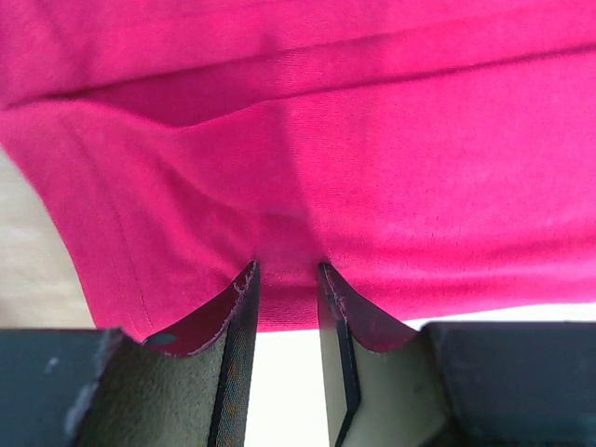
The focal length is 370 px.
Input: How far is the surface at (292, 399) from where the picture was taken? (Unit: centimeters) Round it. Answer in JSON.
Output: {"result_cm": 20}
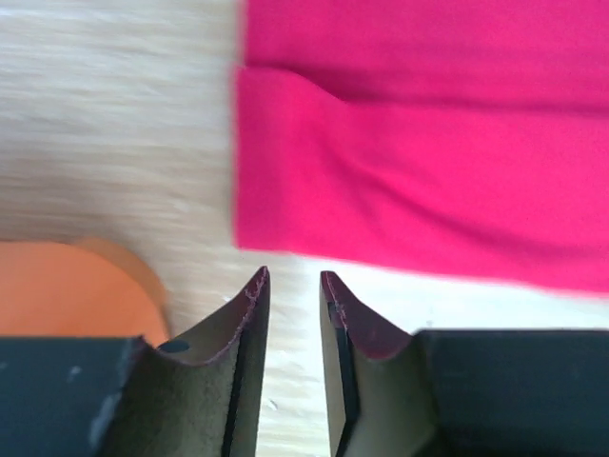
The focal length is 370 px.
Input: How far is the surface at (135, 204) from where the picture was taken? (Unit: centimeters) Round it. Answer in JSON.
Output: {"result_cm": 23}
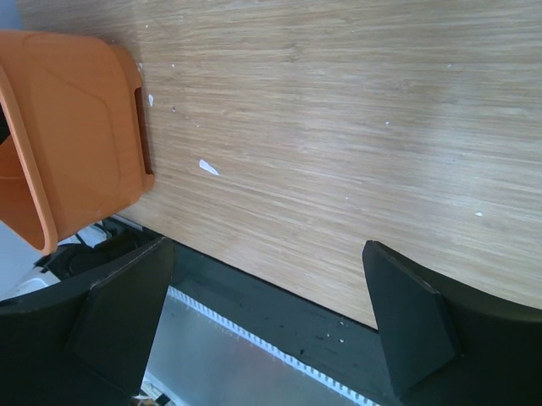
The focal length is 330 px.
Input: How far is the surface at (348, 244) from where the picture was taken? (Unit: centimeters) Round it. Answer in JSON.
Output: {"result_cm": 34}
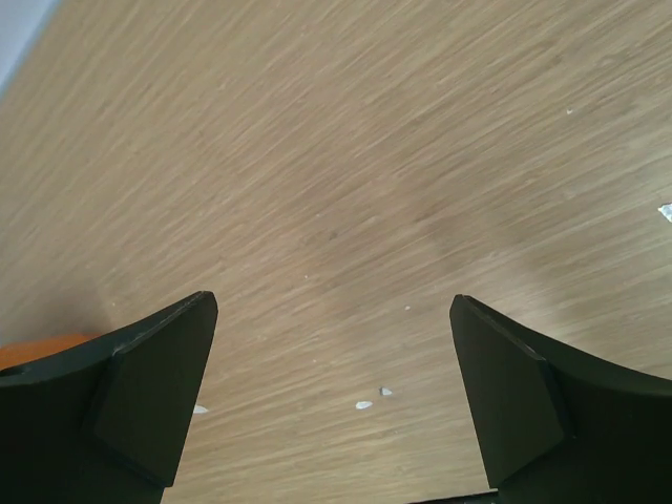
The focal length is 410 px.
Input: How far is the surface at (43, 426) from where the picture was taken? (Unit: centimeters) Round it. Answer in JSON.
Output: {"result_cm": 6}
